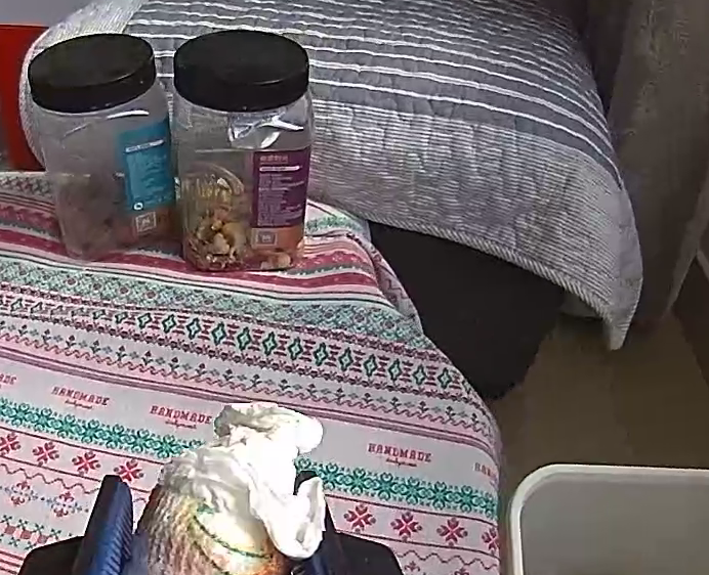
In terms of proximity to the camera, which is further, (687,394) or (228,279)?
(687,394)

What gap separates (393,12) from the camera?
60.0 centimetres

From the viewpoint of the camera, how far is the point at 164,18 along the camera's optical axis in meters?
0.545

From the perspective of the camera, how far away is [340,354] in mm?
442

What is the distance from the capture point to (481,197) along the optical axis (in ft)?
1.739

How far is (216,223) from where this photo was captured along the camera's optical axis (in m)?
0.464

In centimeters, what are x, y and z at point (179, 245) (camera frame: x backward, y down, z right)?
(-50.6, -3.6, -14.3)

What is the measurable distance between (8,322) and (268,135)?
0.234 m

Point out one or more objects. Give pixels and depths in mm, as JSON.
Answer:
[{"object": "white bin", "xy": [665, 501], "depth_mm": 423}, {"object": "quilted bed", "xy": [419, 31], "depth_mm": 569}]

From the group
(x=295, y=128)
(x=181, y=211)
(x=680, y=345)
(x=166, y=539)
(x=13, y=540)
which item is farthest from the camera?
(x=680, y=345)

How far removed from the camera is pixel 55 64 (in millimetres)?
397

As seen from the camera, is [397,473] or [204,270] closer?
[397,473]

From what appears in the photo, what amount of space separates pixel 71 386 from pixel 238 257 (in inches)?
6.39

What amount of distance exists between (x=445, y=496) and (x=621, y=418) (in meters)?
0.503

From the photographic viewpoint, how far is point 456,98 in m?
0.514

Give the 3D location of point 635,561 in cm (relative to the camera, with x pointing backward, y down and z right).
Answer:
(-47.5, 22.5, 25.7)

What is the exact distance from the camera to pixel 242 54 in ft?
1.360

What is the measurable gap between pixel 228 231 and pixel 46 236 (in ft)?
0.535
